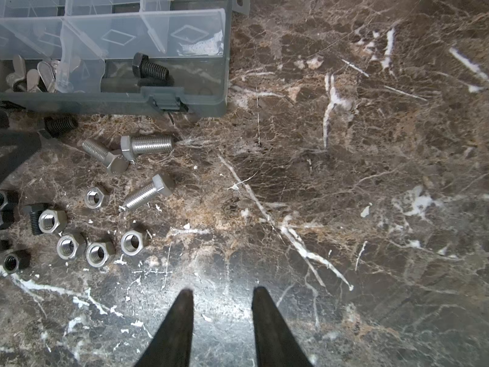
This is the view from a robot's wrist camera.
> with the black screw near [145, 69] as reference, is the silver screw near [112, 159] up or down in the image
Down.
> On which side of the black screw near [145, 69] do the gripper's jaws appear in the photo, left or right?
Right.
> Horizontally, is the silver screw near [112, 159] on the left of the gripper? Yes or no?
Yes.
